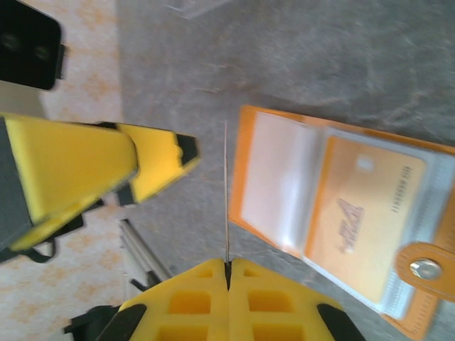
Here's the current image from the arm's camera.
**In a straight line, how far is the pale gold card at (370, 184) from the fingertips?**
0.097 m

